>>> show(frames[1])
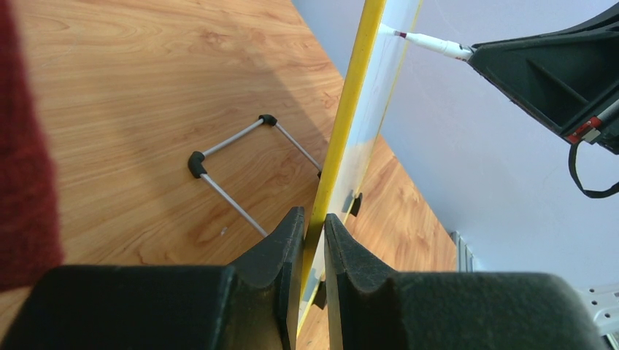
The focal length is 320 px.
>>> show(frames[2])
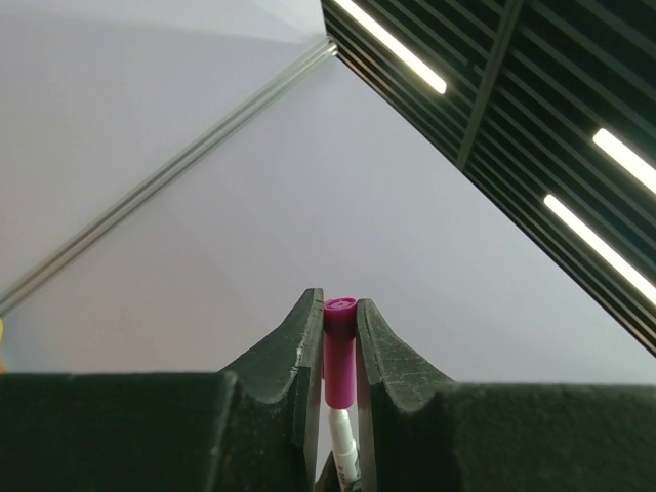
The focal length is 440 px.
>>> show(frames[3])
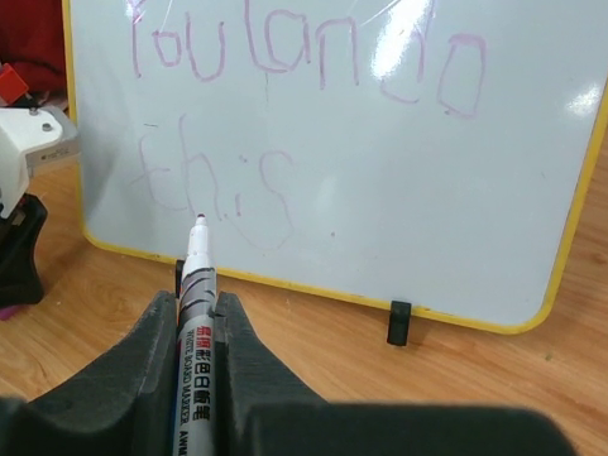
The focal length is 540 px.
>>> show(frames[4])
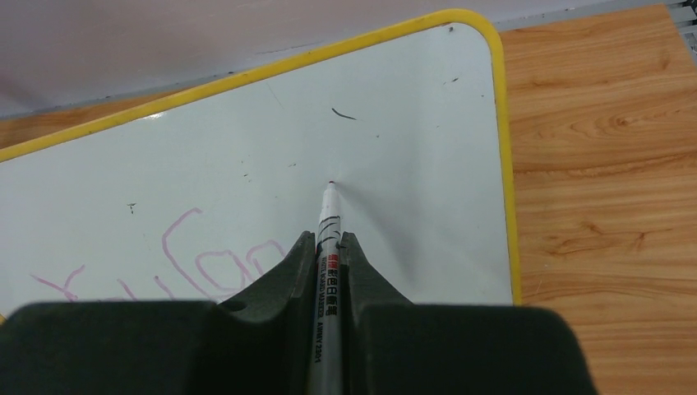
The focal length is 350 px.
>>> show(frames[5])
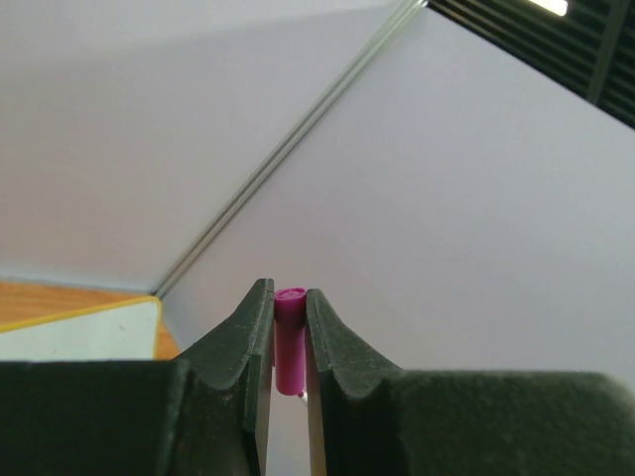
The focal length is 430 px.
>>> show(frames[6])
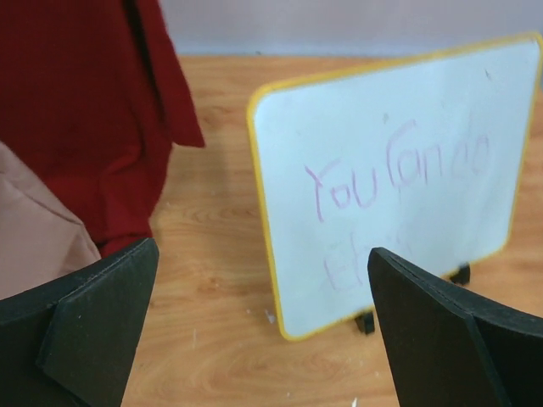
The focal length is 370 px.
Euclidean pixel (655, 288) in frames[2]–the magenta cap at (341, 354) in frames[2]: 315.5 cm
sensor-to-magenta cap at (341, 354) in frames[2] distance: 14.5 cm
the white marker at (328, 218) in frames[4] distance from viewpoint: 15.2 cm
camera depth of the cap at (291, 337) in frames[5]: 14.5 cm
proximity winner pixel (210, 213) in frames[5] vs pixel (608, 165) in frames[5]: pixel (608, 165) in frames[5]
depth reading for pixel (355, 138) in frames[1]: 14.3 cm
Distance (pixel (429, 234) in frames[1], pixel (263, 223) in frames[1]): 43.6 cm
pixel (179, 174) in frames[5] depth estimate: 87.5 cm
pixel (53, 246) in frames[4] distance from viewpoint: 21.6 cm
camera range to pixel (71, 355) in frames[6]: 8.4 cm
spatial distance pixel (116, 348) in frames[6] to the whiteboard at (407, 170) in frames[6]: 34.4 cm
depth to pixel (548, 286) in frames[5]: 76.0 cm
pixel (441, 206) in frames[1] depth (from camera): 78.0 cm
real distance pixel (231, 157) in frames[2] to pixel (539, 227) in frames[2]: 286.5 cm
